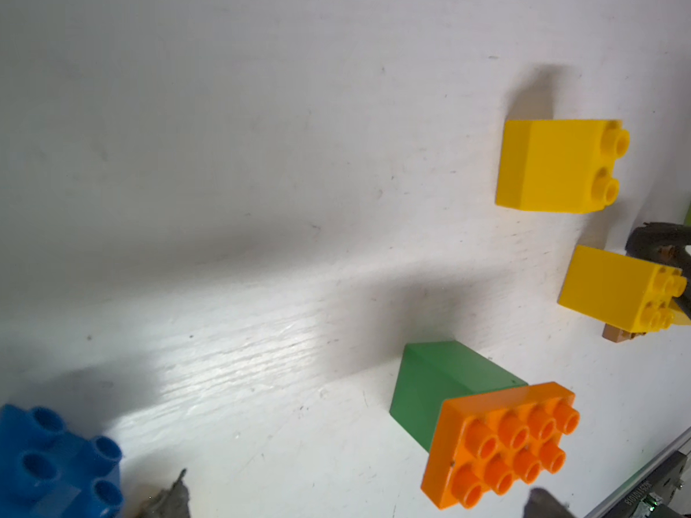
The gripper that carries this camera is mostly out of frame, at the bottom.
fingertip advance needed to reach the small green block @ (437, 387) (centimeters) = 5.4
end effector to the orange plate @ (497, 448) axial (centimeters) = 2.5
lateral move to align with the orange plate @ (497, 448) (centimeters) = right by 4.4
